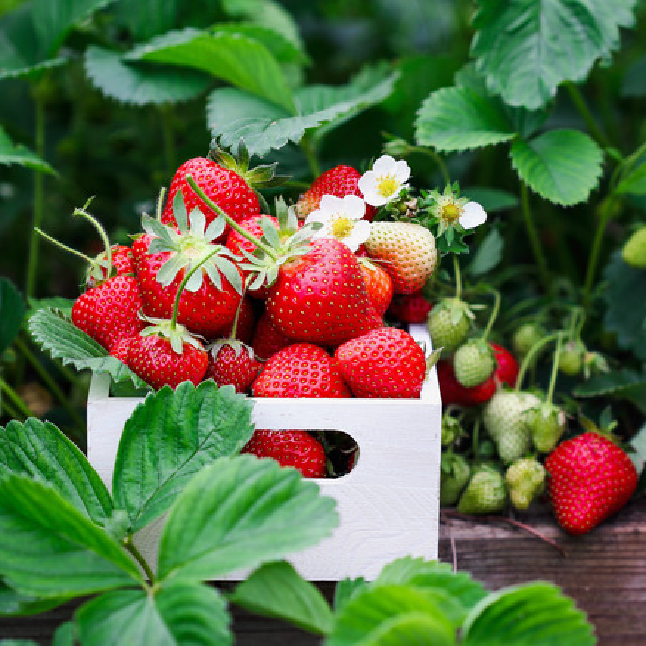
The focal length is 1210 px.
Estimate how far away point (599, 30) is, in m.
0.601
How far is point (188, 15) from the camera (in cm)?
71.9
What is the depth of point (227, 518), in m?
0.420
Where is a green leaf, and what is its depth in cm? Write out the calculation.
Position in the image: (242, 518)
Opposite edges: (160, 544), (332, 499)
Size in the image = sqrt((332 - 160)**2 + (544 - 499)**2) = 178 px
Real size ~ 6.2 cm
Distance from the camera = focal length * real size / size in the image = 1210 * 6.2 / 178 = 42.1 cm
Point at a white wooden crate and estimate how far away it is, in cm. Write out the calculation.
Position in the image: (359, 494)
Opposite edges: (87, 435), (435, 488)
Size in the image = sqrt((435 - 87)**2 + (488 - 435)**2) = 352 px
Real size ~ 14.1 cm
Distance from the camera = focal length * real size / size in the image = 1210 * 14.1 / 352 = 48.5 cm
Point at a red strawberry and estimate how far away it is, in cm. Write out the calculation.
Position in the image: (322, 297)
Opposite edges: (319, 344), (325, 239)
Size in the image = sqrt((325 - 319)**2 + (344 - 239)**2) = 105 px
Real size ~ 4.2 cm
Distance from the camera = focal length * real size / size in the image = 1210 * 4.2 / 105 = 48.4 cm
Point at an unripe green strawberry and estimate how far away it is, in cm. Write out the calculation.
Position in the image: (509, 424)
Opposite edges: (509, 391), (509, 462)
Size in the image = 462 - 391 = 71 px
Real size ~ 3.3 cm
Distance from the camera = focal length * real size / size in the image = 1210 * 3.3 / 71 = 56.2 cm
